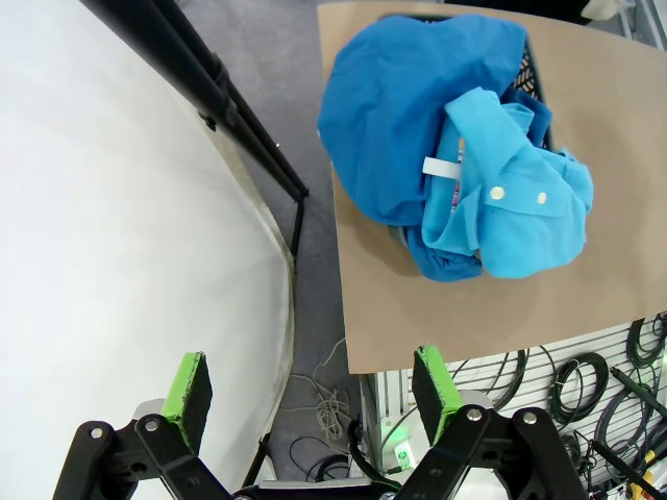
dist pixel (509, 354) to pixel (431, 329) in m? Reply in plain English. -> Best guess: 0.281 m.
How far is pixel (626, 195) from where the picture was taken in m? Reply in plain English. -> 0.557 m, roughly.
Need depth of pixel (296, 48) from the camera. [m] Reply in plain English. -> I'd estimate 1.380 m.
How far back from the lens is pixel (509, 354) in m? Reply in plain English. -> 0.711 m from the camera.
